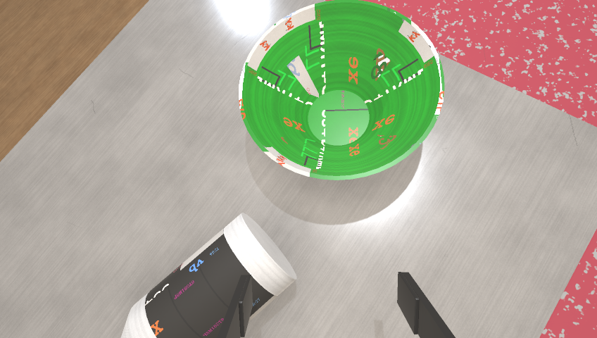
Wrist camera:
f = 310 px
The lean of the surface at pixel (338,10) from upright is 31°.
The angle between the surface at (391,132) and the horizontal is 52°.
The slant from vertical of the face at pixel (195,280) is 74°.
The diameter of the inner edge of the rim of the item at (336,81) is 5.0 in.
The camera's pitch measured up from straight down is 19°.
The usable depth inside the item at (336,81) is 2.0 in.
